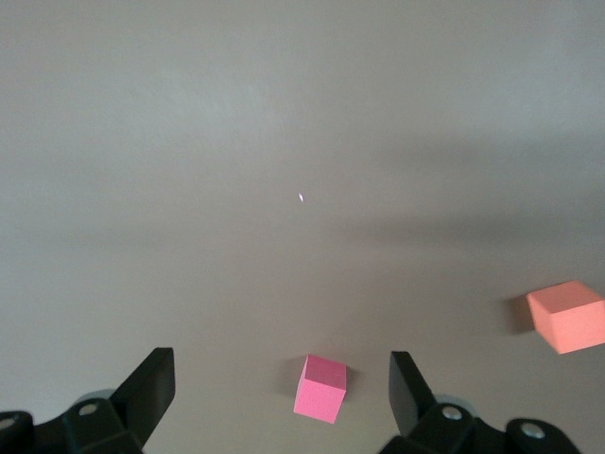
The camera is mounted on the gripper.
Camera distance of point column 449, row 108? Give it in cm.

43.9 cm

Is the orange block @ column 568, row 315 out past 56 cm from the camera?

No

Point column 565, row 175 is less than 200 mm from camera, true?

No

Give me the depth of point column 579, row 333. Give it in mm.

441 mm

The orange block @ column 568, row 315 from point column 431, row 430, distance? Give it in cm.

44.6 cm

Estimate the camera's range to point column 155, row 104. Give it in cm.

46.5 cm

